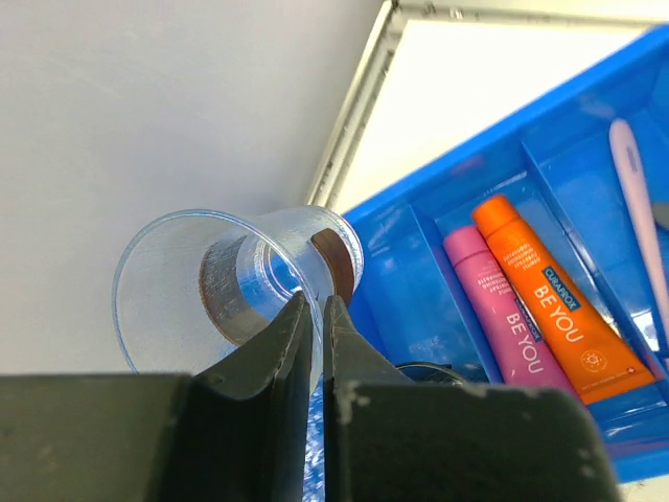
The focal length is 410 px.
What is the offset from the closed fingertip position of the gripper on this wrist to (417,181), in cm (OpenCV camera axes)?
(6.0, -6.5, 11.8)

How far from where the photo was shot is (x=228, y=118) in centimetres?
33.0

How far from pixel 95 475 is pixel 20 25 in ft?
0.87

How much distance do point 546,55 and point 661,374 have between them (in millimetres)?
246

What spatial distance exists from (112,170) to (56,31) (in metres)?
0.08

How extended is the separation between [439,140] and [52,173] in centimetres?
28.9

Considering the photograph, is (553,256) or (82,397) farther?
(553,256)

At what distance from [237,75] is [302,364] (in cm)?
29.5

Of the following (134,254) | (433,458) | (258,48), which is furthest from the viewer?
(258,48)

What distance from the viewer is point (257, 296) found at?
19.8 centimetres

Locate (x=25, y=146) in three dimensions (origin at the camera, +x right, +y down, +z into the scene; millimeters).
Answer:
(-173, -61, 229)

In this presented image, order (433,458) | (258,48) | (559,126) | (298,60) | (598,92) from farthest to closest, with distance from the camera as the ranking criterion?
(298,60) → (258,48) → (559,126) → (598,92) → (433,458)

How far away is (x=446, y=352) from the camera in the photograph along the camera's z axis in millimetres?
320

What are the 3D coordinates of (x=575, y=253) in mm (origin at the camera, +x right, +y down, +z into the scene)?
(170, -1, 286)

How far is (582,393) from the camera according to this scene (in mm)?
267

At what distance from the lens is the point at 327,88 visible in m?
0.41

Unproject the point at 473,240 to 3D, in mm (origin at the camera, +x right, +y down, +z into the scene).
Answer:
(103, -11, 299)

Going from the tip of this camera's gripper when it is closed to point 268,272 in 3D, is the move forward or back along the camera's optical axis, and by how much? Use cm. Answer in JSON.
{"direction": "forward", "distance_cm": 4.7}

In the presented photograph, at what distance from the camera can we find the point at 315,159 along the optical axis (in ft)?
1.41

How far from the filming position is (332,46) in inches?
15.50

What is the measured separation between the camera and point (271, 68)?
1.131 feet

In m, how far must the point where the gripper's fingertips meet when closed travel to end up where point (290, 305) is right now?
0.03

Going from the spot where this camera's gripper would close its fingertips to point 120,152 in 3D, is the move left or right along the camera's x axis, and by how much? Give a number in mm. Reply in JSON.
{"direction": "left", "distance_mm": 136}

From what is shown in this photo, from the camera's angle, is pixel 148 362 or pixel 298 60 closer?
pixel 148 362

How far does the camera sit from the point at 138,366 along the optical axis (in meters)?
0.16

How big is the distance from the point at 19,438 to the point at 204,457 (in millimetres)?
14

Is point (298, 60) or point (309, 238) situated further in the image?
point (298, 60)
